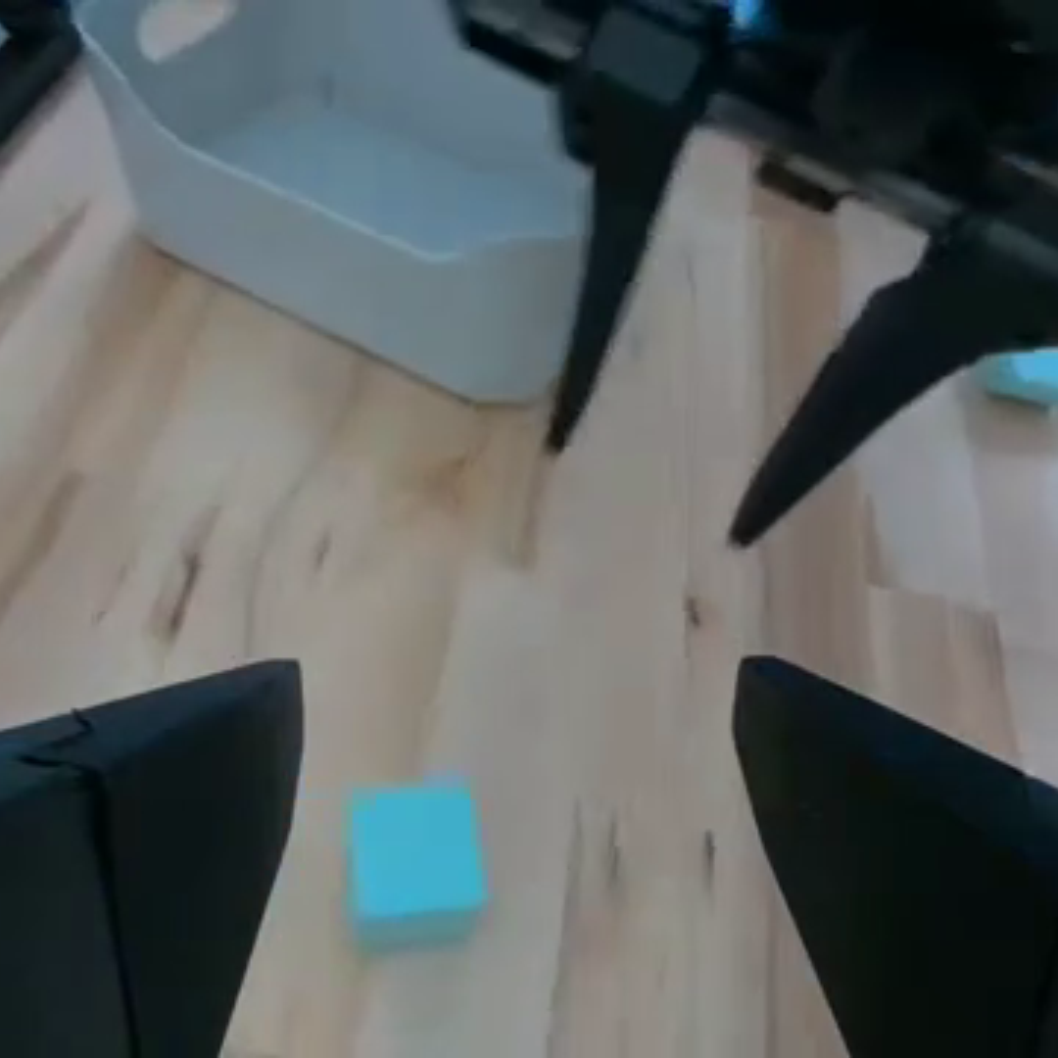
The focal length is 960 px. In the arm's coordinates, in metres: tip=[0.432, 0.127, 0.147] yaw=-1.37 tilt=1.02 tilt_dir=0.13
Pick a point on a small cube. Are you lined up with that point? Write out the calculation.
Small cube: at (418, 886)
Going straight down, the gripper lands at: (407, 1007)
Error right in the picture: about 0.000 m
Error up in the picture: about 0.019 m
Picture right, in the arm's axes = (cos(yaw), sin(yaw)) = (cos(-1.37), sin(-1.37)) = (0.199, -0.980)
Picture up, in the arm's axes = (-sin(yaw), cos(yaw)) = (0.980, 0.199)
Move = error right * picture right + error up * picture up = 0.000 * (0.199, -0.980) + 0.019 * (0.980, 0.199) = (0.019, 0.004) m
Target = tip + move = (0.432, 0.127) + (0.019, 0.004) = (0.451, 0.131) m
Length of the move = sqrt(0.019^2 + 0.004^2) = 0.019 m
Lined up (within 0.02 m)? 0.019 < 0.02, so yes
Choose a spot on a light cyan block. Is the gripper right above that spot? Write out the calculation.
Light cyan block: at (1033, 377)
Going straight down, the gripper lands at: (407, 1007)
Error right in the picture: about 0.238 m
Error up in the picture: about 0.222 m
Picture right, in the arm's axes = (cos(yaw), sin(yaw)) = (cos(-1.37), sin(-1.37)) = (0.199, -0.980)
Picture up, in the arm's axes = (-sin(yaw), cos(yaw)) = (0.980, 0.199)
Move = error right * picture right + error up * picture up = 0.238 * (0.199, -0.980) + 0.222 * (0.980, 0.199) = (0.265, -0.189) m
Target = tip + move = (0.432, 0.127) + (0.265, -0.189) = (0.697, -0.062) m
Length of the move = sqrt(0.265^2 + (-0.189)^2) = 0.325 m
Lined up (within 0.02 m)? 0.325 >= 0.02, so no
